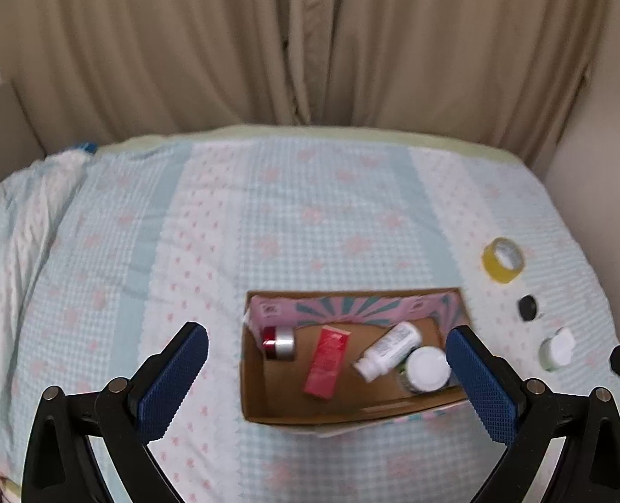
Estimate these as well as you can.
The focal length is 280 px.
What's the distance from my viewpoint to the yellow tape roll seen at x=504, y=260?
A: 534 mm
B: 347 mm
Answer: A
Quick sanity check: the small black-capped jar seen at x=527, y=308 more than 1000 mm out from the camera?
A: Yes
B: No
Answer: B
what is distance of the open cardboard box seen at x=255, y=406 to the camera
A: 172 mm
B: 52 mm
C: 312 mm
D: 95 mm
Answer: C
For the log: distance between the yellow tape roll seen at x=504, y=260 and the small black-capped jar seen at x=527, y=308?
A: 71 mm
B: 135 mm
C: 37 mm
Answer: B
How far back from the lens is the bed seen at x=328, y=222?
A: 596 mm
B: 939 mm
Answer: A
